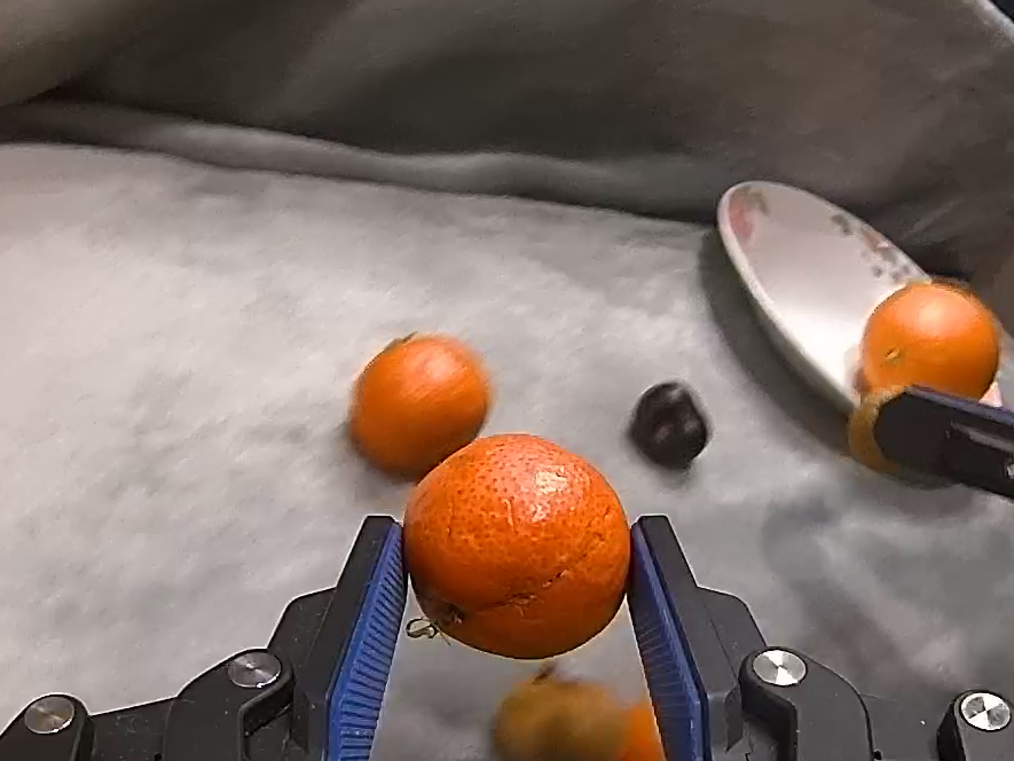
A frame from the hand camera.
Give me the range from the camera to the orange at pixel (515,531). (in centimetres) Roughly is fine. 10 centimetres
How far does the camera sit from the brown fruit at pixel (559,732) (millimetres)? 134 millimetres
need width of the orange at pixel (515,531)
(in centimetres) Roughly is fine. 4 centimetres
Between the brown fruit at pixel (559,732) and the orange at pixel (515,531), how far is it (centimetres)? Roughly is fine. 6 centimetres
